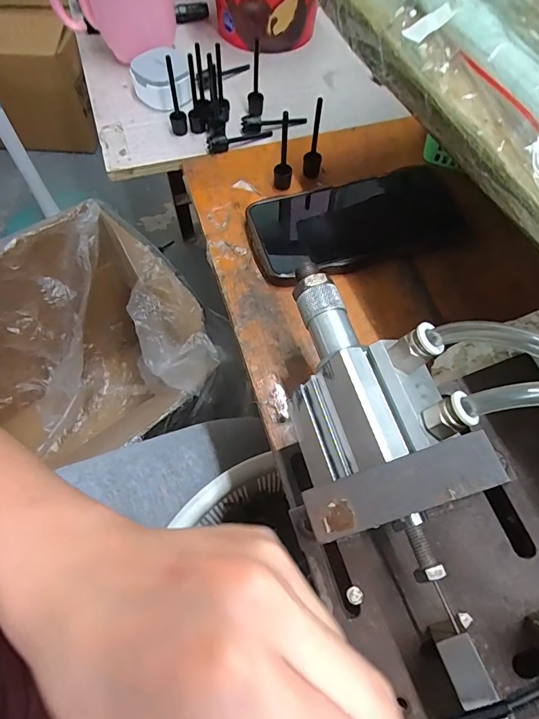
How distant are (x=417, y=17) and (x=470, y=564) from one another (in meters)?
0.276

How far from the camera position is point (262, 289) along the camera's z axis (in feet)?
1.024

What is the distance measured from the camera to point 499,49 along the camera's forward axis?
19.3cm

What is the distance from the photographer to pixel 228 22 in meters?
0.430

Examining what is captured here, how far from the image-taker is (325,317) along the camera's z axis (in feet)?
0.712

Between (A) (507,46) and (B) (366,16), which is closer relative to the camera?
(A) (507,46)

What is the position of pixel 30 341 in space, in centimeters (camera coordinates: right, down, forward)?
(-45.9, -3.4, 80.9)

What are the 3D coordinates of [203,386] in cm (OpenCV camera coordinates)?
(-9.0, 3.6, 57.4)

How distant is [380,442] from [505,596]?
10.0 cm

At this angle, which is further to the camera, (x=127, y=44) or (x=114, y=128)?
(x=127, y=44)

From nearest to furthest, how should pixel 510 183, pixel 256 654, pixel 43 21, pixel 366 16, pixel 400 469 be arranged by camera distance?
pixel 256 654 < pixel 400 469 < pixel 510 183 < pixel 366 16 < pixel 43 21

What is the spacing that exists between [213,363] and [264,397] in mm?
325

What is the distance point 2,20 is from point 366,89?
4.269ft

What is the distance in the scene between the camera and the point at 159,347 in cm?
63.8

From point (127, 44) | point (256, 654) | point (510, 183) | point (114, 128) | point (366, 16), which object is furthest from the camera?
point (127, 44)

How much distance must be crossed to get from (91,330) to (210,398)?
1.551 ft

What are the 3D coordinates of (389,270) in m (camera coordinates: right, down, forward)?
(0.092, -0.068, 0.321)

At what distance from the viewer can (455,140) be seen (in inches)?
7.89

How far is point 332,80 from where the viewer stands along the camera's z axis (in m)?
0.431

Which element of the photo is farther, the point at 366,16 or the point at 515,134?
the point at 366,16

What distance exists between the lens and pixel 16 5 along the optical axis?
3.608 feet

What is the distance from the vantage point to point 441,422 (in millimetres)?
163

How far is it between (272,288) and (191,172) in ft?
0.464
